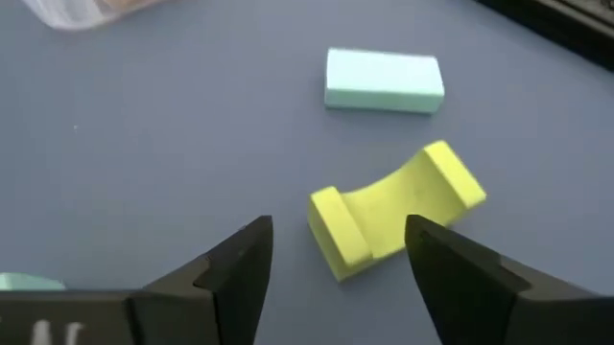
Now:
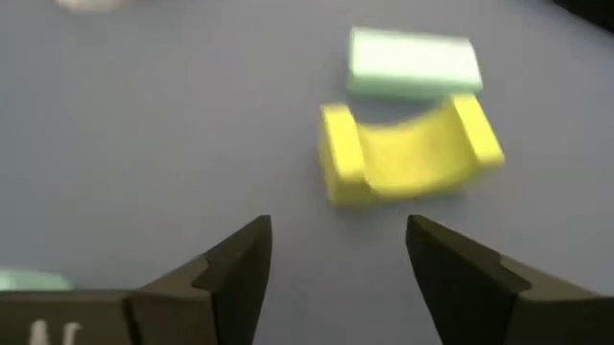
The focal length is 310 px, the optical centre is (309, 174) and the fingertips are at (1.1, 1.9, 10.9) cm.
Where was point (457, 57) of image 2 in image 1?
[422, 70]
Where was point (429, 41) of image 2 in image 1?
[396, 55]
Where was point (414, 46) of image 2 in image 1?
[384, 61]
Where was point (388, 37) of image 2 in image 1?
[360, 50]
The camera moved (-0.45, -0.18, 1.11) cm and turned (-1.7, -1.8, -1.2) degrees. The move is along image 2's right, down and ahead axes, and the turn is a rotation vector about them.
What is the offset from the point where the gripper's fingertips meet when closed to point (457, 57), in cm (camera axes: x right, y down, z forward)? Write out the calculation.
In image 1: (422, 70)
Lens distortion: small
Without the rotation = (422, 70) rotated by (1.7, 1.8, 1.2) degrees = (437, 61)
Shift in x = 437 - 457 = -20 px
Pixels from centre = 437 - 309 = 128 px
Depth = (focal length × move right - pixels from centre × move ahead) / shift = (310 × (-0.45) - 128 × 1.11) / (-20) = (-139.5 - 142.08) / (-20) = -281.58 / (-20) = 14.1 cm
Right of the camera = (x - centre x) × depth / focal length = (457 - 309) × 14.1 / 310 = 6.7 cm
Down from the camera = (y - centre y) × depth / focal length = (57 - 174) × 14.1 / 310 = -5.3 cm
From the fingertips = (right, down, depth) - fingertips = (6.7, -5.3, 14.1) - (1.1, 1.9, 10.9) = (5.6, -7.2, 3.2) cm
Between the fingers? no
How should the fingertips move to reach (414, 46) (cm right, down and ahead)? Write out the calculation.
In image 1: (384, 61)
Lens distortion: small
Without the rotation = (384, 61) rotated by (1.7, 1.8, 1.2) degrees = (398, 51)
Shift in x = 398 - 414 = -16 px
Pixels from centre = 398 - 309 = 89 px
Depth = (focal length × move right - pixels from centre × move ahead) / shift = (310 × (-0.45) - 89 × 1.11) / (-16) = (-139.5 - 98.79) / (-16) = -238.29 / (-16) = 14.9 cm
Right of the camera = (x - centre x) × depth / focal length = (414 - 309) × 14.9 / 310 = 5.0 cm
Down from the camera = (y - centre y) × depth / focal length = (46 - 174) × 14.9 / 310 = -6.2 cm
From the fingertips = (right, down, depth) - fingertips = (5.0, -6.2, 14.9) - (1.1, 1.9, 10.9) = (3.9, -8.1, 4.0) cm
Between the fingers? no
